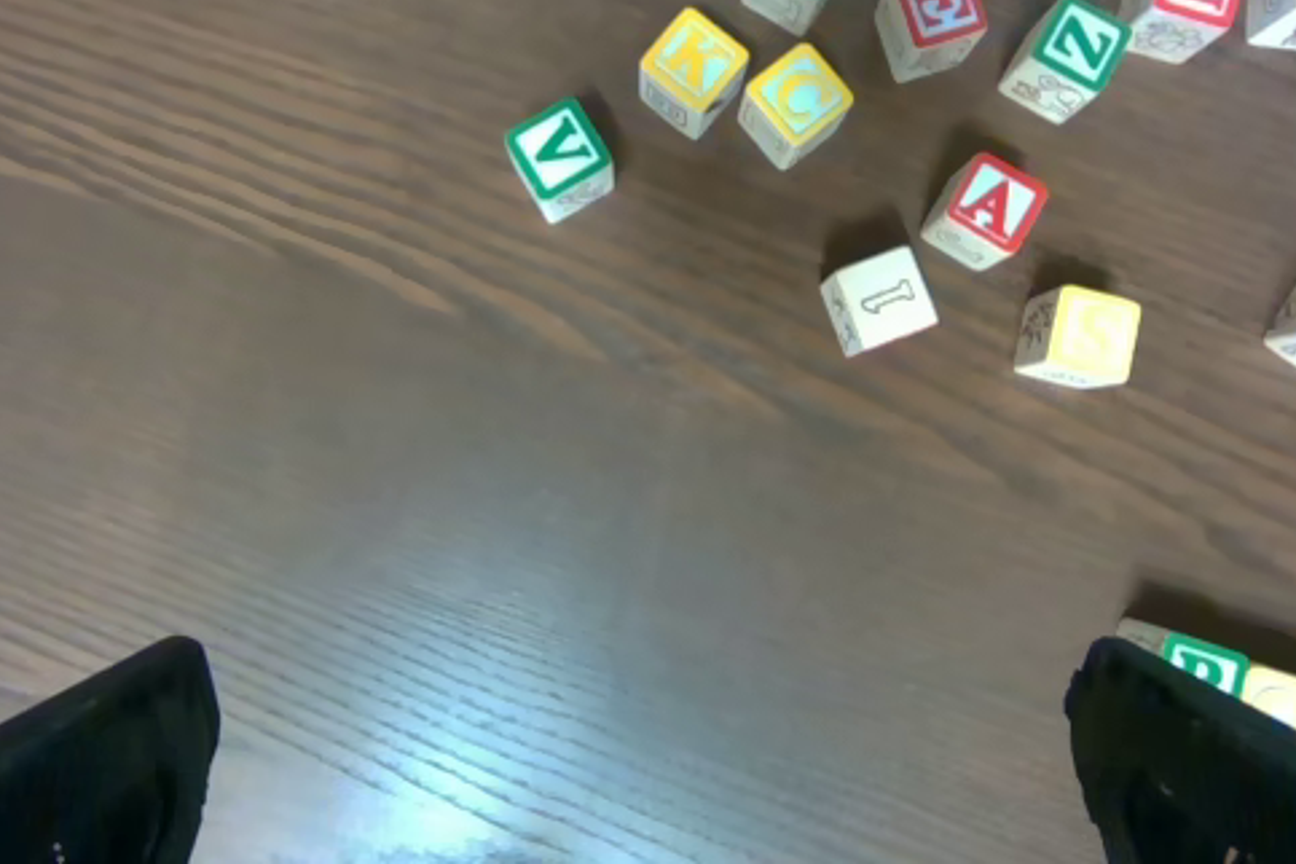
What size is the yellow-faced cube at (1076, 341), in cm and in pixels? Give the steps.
Real size ~ 3.4 cm
Edge pixels: (1068, 383), (1087, 291)
Size in pixels = sqrt((1087 - 1068)**2 + (383 - 291)**2) = 94 px
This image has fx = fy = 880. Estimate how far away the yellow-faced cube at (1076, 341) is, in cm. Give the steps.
Depth = focal length * real size / size in pixels = 880 * 3.4 / 94 = 31.8 cm
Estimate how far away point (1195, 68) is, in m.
0.349
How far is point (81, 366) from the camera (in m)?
0.341
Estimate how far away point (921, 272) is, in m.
0.343
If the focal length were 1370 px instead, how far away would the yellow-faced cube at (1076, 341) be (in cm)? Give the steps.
Depth = focal length * real size / size in pixels = 1370 * 3.4 / 94 = 49.6 cm
